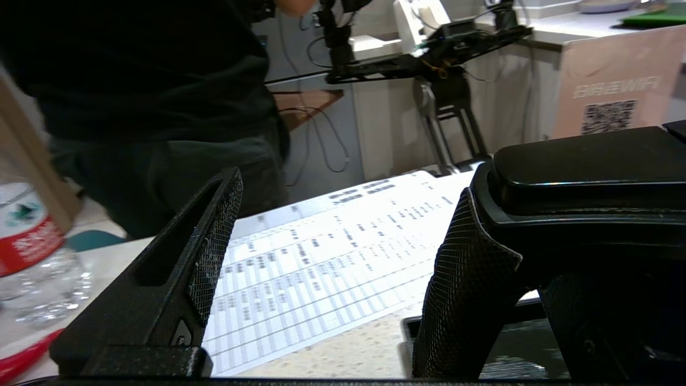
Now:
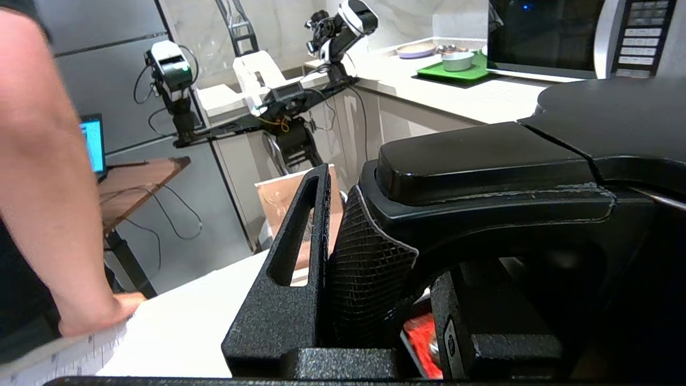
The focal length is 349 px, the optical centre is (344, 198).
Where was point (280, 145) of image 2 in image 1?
[435, 93]
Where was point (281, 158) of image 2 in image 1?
[432, 108]
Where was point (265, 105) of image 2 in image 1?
[427, 45]
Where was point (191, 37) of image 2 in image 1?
out of view
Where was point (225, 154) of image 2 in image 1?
[361, 102]
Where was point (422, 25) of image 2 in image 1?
out of view
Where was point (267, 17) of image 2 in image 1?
out of view
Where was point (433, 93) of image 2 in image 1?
hidden
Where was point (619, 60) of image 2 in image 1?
out of view
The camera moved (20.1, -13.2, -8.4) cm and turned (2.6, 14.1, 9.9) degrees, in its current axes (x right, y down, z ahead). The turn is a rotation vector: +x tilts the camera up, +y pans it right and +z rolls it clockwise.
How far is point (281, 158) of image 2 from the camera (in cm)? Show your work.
Same point in image 1: (432, 108)
Lens distortion: small
With the camera's turn undone = (432, 108) rotated by (-2.6, -14.1, -9.9) degrees = (330, 121)
Disparity in x = 330 - 281 = 49 px
Pixels from centre = 330 - 344 = -14 px
Depth = (focal length · move right - pixels from centre · move ahead) / disparity = (349 · 20.1 - (-14) · (-8.4)) / 49 = (7014.9 - 117.6) / 49 = 6897.3 / 49 = 140.8 cm
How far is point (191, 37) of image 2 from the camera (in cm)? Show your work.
Same point in image 1: out of view, so can't triangulate
Estimated depth ≈ 191.0 cm
